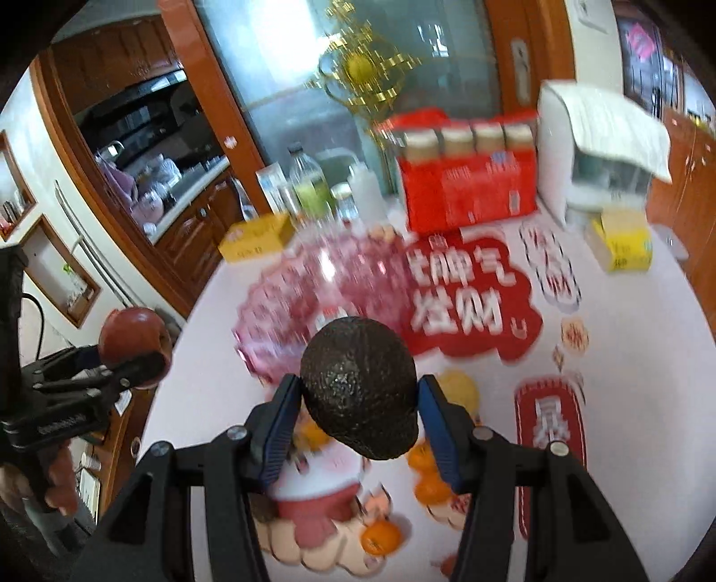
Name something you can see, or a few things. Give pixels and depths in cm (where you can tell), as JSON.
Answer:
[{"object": "dark avocado", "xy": [360, 387], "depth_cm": 10.2}, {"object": "pink glass fruit plate", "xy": [322, 287]}]

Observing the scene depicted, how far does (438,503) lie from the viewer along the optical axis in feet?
0.73

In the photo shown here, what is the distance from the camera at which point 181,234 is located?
1221 millimetres

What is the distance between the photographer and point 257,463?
0.216 ft

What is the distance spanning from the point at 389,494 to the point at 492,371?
0.650 feet

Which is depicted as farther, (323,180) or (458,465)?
(323,180)

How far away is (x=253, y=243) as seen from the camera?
58.9 centimetres

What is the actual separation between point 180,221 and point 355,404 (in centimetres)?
155.6

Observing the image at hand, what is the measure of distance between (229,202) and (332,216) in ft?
4.53

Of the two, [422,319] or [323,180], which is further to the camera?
[323,180]

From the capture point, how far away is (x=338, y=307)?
445 mm

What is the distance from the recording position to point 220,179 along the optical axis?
1494mm

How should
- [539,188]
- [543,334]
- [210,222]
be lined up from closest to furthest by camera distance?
[543,334] → [539,188] → [210,222]

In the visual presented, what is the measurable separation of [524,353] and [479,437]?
30.9cm

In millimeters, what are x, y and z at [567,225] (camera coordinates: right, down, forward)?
(419, -167, 413)

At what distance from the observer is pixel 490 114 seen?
0.45 meters

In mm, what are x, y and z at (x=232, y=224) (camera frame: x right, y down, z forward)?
(-848, -557, 1630)

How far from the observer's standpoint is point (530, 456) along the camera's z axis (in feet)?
0.21
